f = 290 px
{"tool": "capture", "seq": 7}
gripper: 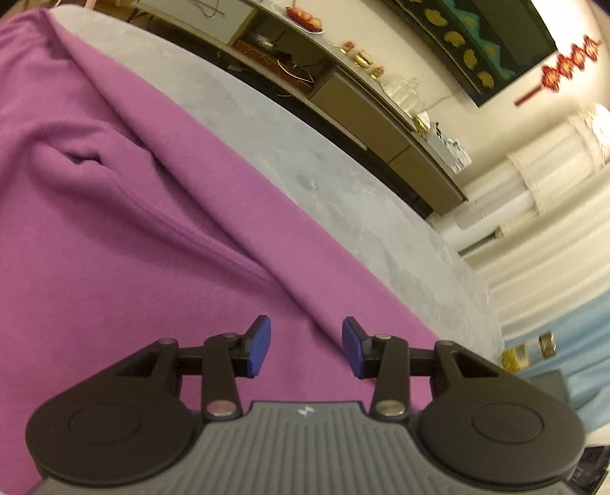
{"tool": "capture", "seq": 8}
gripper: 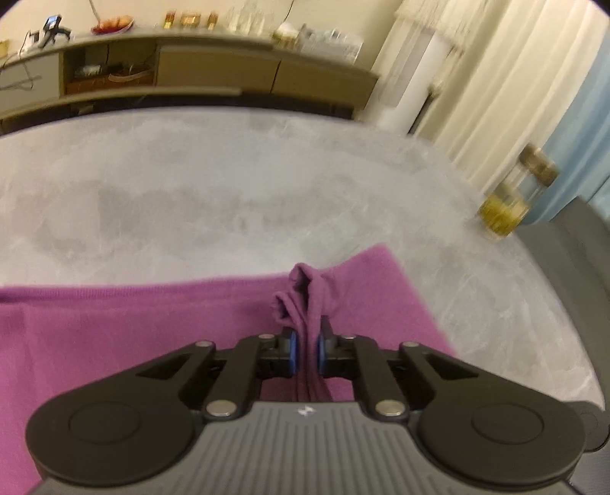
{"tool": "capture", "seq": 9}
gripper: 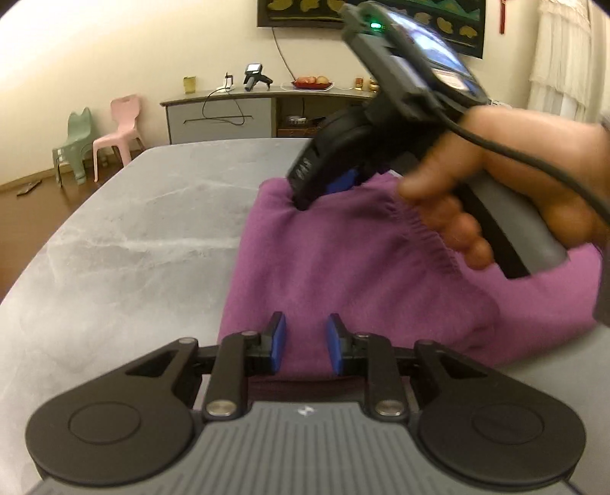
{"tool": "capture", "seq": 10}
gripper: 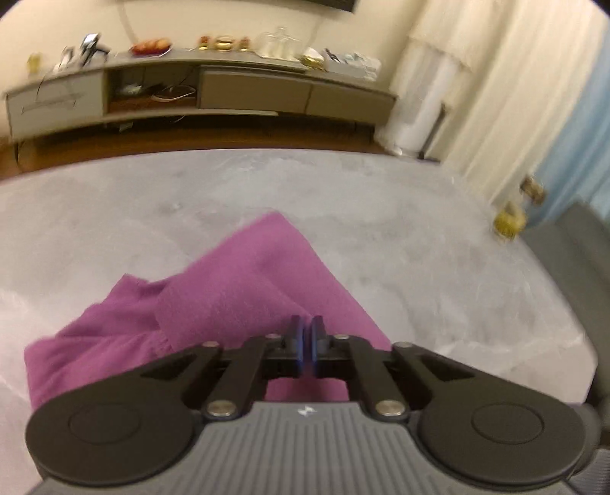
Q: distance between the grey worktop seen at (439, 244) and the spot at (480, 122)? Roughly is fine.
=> Close to 1585 mm.
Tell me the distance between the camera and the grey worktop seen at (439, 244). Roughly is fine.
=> The depth is 441 mm.
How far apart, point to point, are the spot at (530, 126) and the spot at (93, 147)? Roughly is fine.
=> They're about 2386 mm apart.
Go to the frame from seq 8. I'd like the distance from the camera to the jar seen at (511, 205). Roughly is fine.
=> Maybe 323 mm.
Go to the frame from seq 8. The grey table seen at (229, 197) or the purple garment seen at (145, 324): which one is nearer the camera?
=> The purple garment is in front.
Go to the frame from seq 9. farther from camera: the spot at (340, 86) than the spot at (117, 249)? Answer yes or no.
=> Yes
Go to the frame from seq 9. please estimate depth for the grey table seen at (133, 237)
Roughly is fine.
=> About 260 mm.
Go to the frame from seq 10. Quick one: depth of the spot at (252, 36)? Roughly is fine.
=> Roughly 1225 mm.
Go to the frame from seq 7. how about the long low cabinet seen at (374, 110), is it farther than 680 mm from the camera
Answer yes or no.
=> Yes
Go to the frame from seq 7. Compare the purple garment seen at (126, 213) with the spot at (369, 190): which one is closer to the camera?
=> Pretty sure it's the purple garment seen at (126, 213).
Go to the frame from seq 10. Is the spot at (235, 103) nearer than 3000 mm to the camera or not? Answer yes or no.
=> Yes
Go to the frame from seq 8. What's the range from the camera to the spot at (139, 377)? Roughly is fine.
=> Looks like 66 mm.
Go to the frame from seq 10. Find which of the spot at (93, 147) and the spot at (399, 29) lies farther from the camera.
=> The spot at (399, 29) is farther.
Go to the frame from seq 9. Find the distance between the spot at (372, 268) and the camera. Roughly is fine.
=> Close to 185 mm.
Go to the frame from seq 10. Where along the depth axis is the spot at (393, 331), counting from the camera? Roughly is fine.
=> Roughly 304 mm from the viewpoint.
